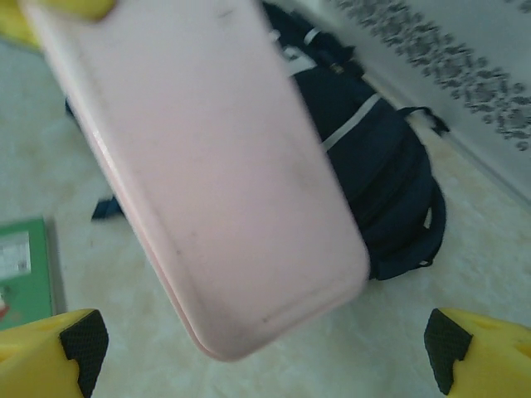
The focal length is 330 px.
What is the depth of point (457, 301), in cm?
36.4
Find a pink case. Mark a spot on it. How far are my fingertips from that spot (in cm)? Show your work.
Where the fingertips would meet: pixel (267, 325), depth ≈ 9.3 cm
Pink case: pixel (202, 137), depth ≈ 13.4 cm
Forward = object depth − fingertip depth = 13.4 − 9.3 = 4.1 cm
Right of the fingertips ≈ -2.7 cm
Down from the fingertips ≈ -6.2 cm
Distance = √(forward² + right² + down²) = √(4.1² + (-2.7)² + (-6.2)²) = 7.9 cm
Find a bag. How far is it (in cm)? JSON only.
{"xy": [378, 157], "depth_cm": 34.5}
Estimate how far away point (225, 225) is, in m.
0.135
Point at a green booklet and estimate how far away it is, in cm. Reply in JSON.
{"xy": [26, 302], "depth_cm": 28.6}
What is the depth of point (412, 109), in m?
0.512
